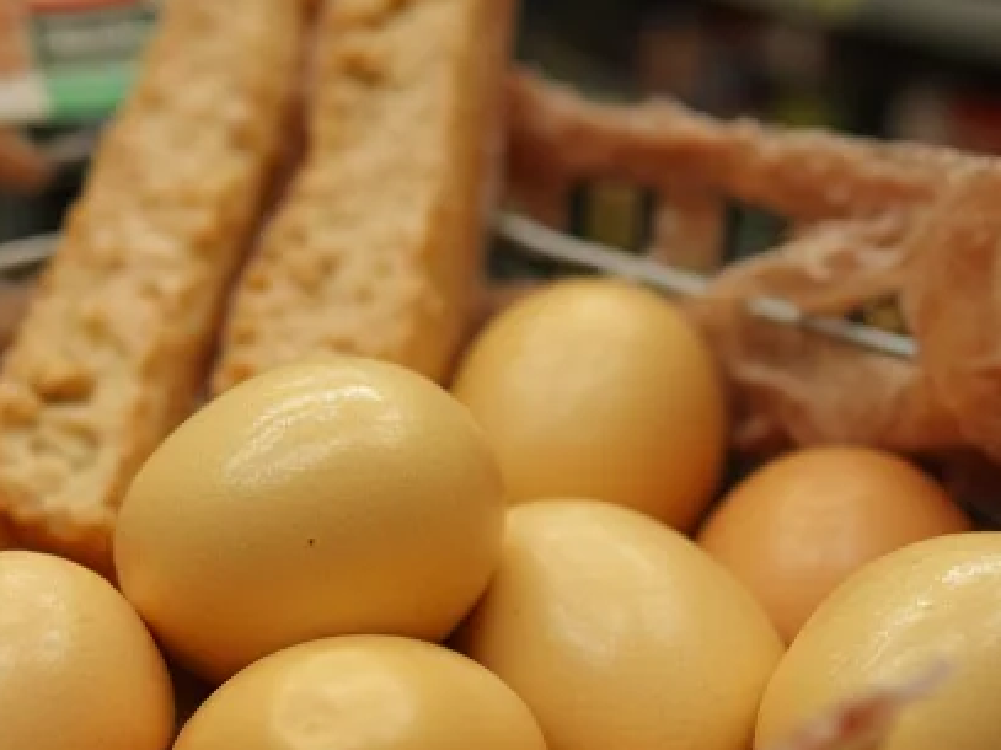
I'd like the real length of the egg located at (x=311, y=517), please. Approximately 58 millimeters.
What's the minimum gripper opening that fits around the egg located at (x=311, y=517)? Approximately 40 millimeters.
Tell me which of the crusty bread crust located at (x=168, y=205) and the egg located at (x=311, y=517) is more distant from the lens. The crusty bread crust.
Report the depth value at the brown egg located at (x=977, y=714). Approximately 400 millimeters.
